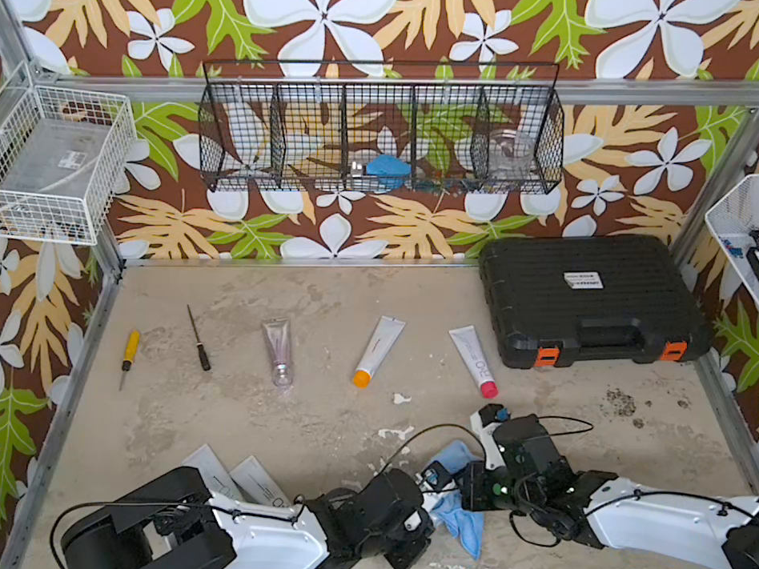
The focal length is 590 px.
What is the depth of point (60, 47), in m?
0.915
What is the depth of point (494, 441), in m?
0.747
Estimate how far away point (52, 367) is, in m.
1.035
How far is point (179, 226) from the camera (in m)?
1.197
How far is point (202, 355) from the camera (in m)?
1.071
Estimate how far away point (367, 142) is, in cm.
101.1
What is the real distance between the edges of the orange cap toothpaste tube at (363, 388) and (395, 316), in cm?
16.8
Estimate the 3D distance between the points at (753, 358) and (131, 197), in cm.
118.3
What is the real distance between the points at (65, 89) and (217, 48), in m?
0.250
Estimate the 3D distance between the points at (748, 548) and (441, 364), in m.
0.641
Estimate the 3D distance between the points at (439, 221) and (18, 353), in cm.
78.9
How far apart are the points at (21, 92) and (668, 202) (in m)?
1.160
